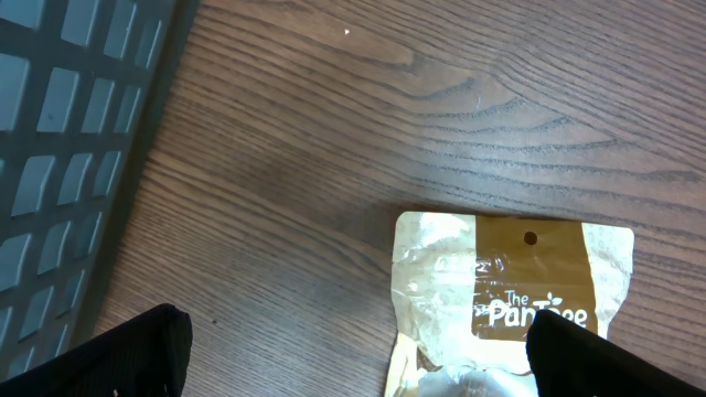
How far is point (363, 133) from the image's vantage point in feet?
0.753

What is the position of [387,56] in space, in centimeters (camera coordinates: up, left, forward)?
(8.9, -2.1, 22.3)

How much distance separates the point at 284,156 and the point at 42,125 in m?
0.123

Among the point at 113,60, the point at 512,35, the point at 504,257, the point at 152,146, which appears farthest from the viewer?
the point at 152,146

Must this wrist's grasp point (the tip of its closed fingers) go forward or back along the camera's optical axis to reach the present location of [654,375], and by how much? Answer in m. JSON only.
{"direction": "back", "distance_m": 0.034}

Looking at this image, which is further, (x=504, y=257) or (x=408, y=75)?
(x=408, y=75)

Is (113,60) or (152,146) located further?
(152,146)

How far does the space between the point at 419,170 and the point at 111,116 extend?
0.172 metres

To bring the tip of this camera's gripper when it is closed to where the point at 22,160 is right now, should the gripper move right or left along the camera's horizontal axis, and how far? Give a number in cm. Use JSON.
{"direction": "left", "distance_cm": 12.6}

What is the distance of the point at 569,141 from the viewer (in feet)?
0.720

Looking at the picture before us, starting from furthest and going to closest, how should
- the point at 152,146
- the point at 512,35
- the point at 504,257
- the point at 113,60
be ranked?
1. the point at 152,146
2. the point at 512,35
3. the point at 504,257
4. the point at 113,60

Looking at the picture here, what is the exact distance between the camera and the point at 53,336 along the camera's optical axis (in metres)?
0.203

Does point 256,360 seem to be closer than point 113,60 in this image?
No

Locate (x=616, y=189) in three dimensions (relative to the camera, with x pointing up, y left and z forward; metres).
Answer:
(0.007, -0.163, 0.220)

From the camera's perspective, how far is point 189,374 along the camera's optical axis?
260 millimetres

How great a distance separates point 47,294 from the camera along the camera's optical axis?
0.184m

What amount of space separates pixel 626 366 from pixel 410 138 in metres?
0.178

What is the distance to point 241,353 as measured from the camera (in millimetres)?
255

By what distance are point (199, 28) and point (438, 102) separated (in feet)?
0.530

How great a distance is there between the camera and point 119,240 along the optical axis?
0.250 m

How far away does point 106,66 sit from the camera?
15.9cm

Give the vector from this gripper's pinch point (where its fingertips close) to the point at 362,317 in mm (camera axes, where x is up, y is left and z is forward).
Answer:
(-46, -7, 148)

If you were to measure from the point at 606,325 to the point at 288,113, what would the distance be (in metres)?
0.234

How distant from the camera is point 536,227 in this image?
20.3 centimetres

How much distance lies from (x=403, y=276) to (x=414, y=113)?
0.335ft

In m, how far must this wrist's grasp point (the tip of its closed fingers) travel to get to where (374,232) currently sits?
0.142

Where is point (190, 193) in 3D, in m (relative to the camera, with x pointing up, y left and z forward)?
(0.004, 0.112, 0.244)
